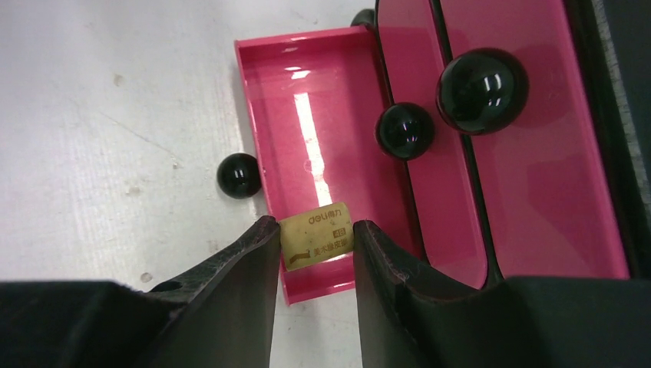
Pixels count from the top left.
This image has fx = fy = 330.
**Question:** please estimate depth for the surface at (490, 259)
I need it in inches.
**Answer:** 5.7in.

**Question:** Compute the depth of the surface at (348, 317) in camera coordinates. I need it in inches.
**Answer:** 9.9in.

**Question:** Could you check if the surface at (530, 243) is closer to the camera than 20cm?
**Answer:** Yes.

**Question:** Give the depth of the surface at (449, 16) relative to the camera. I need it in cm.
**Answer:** 14.1cm.

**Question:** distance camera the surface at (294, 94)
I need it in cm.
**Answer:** 25.0cm.

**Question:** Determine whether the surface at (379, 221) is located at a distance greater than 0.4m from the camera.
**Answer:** No.

